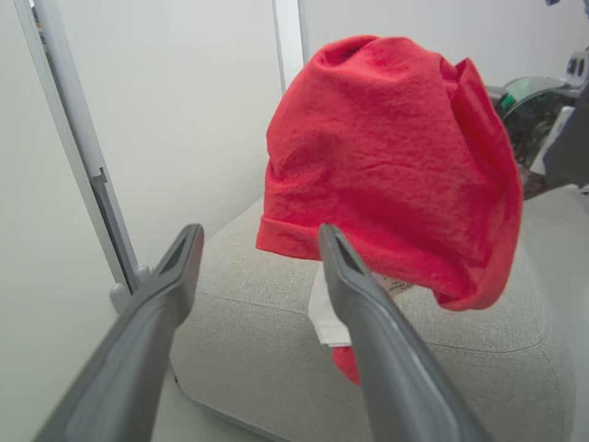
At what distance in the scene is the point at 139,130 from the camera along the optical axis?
2.263 feet

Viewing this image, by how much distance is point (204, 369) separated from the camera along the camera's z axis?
18.42 inches

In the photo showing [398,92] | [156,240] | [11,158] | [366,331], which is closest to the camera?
[366,331]

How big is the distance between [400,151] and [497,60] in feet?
4.500

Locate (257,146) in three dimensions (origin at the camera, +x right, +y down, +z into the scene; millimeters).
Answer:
(-154, -316, 1251)

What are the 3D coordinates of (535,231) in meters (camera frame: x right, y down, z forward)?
(0.890, 0.039, 1.153)

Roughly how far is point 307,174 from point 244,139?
102.4cm

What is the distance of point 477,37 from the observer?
1.160 m

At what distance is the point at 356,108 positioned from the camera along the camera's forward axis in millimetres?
170

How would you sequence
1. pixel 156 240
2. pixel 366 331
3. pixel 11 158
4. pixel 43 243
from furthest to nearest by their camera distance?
pixel 156 240, pixel 43 243, pixel 11 158, pixel 366 331

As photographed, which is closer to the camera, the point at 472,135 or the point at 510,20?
the point at 472,135

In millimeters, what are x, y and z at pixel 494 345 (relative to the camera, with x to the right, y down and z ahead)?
(201, 126, 315)

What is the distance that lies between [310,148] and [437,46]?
4.371 feet

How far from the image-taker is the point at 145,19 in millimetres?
670

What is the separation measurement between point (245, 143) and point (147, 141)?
19.39 inches

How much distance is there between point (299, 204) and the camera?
0.193 metres

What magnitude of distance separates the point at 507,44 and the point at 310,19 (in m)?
0.793

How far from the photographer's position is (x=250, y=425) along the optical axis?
0.496 m

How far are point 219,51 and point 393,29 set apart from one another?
74.9 centimetres

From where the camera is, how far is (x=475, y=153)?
0.163 metres

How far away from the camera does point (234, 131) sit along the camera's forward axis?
3.539 ft

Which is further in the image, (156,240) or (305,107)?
(156,240)

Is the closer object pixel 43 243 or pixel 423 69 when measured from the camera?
pixel 423 69
